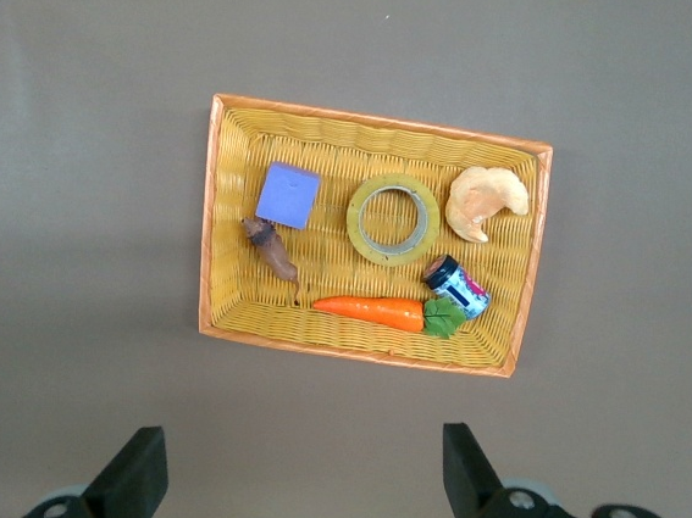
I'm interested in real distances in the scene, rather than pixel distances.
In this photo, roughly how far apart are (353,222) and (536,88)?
11.18 inches

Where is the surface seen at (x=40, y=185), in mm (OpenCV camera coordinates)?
(-394, -95, 598)

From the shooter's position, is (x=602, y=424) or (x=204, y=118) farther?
(x=602, y=424)

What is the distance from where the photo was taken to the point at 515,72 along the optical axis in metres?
0.585

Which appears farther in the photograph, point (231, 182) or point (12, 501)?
point (12, 501)

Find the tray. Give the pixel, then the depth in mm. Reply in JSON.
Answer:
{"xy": [372, 120], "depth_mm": 526}

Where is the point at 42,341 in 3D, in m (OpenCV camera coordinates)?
(-0.415, 0.113, 0.631)

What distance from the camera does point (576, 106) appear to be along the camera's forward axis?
1.943 feet

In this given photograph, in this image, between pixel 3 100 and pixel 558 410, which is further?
pixel 558 410

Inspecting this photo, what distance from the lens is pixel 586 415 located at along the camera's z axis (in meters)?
0.660

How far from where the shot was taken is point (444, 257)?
59.1 cm

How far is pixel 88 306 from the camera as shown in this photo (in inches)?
24.57

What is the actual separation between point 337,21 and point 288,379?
18.33 inches

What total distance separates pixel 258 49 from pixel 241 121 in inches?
3.98

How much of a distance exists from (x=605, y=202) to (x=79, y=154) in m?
0.678

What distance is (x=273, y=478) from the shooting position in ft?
2.188

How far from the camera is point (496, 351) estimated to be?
1.961ft

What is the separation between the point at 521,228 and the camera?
1.867ft
